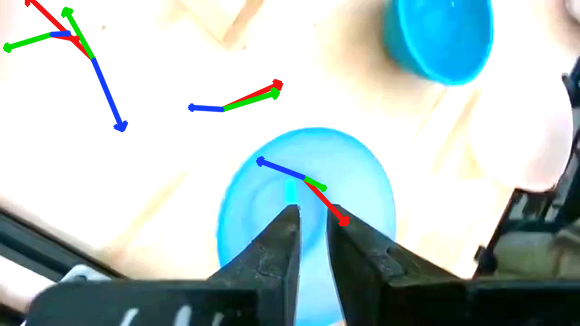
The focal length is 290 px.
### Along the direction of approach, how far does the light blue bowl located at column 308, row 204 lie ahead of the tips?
186 mm

